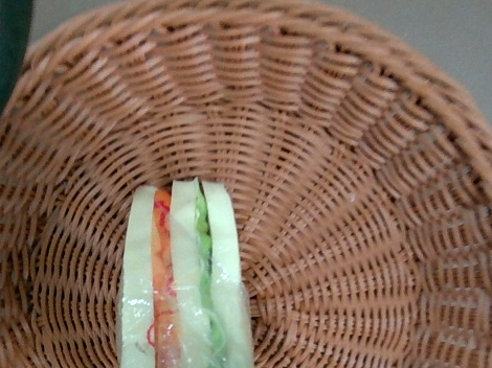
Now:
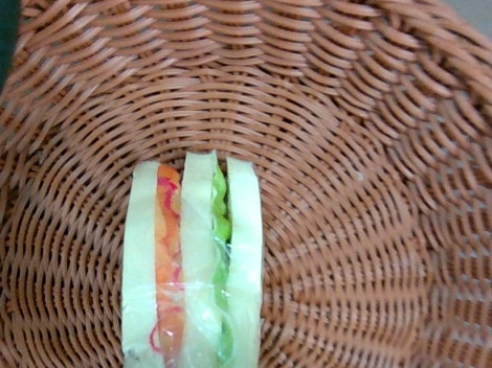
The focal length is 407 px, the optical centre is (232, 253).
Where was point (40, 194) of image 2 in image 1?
[66, 220]
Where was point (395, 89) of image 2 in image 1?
[380, 122]
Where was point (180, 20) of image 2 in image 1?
[189, 67]
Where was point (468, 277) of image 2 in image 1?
[451, 286]
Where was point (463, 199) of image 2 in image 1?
[443, 216]
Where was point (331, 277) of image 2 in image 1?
[328, 288]
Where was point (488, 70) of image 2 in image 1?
[458, 109]
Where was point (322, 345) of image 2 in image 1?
[322, 349]
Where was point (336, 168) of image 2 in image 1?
[330, 191]
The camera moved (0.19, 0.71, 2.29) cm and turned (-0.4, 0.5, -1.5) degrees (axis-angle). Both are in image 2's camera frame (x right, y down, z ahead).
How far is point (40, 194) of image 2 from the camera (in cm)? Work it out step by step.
Same point in image 1: (66, 220)
Lens distortion: small
Corrected for the turn = (66, 220) rotated by (0.4, -0.5, 1.5) degrees = (63, 213)
Disparity in x = 63 - 40 = 23 px
Pixels from centre = 63 - 232 = -169 px
Depth = (focal length * move right - pixels from centre * move ahead) / disparity = (407 * 0.19 - (-169) * 2.29) / 23 = (77.33 - (-387.01)) / 23 = 464.34 / 23 = 20.2 cm
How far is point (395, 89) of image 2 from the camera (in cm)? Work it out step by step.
Same point in image 1: (380, 122)
Lens distortion: small
Corrected for the turn = (380, 122) rotated by (0.4, -0.5, 1.5) degrees = (380, 123)
Disparity in y = 123 - 89 = 34 px
Pixels from centre = 123 - 253 = -130 px
Depth = (focal length * move down - pixels from centre * move ahead) / disparity = (407 * 0.71 - (-130) * 2.29) / 34 = (288.97 - (-297.7)) / 34 = 586.67 / 34 = 17.3 cm
